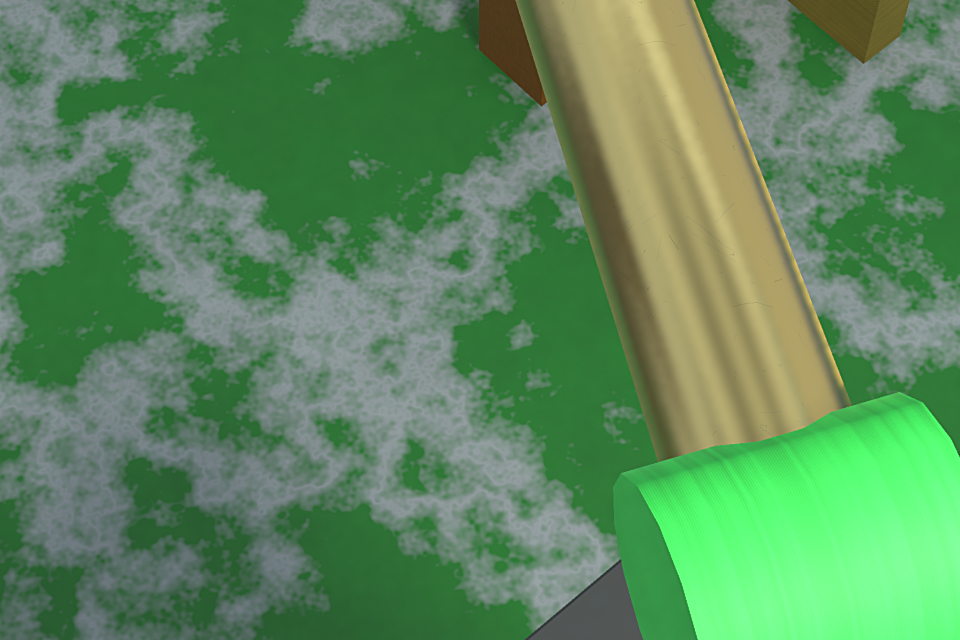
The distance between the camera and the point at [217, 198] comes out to 7.5ft.
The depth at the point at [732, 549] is 1.8ft.
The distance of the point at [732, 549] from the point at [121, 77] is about 6.2ft.
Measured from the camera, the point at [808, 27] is 7.8ft away.
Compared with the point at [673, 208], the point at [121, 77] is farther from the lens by 5.7ft.
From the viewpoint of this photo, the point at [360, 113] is 7.6ft away.
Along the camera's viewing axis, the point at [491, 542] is 6.9ft out.
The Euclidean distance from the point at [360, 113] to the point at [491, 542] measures 1.7ft.
